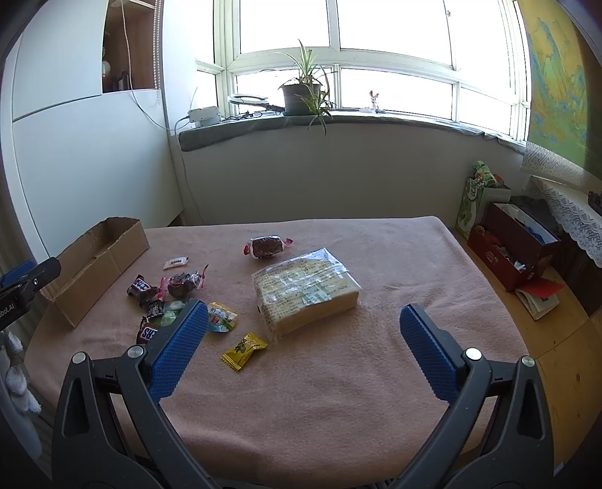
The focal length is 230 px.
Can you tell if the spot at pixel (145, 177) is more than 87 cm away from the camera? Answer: no
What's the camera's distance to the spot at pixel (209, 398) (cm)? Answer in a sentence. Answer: That's 17.1 cm.
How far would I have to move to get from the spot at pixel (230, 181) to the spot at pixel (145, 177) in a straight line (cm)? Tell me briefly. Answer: ~31.4 cm
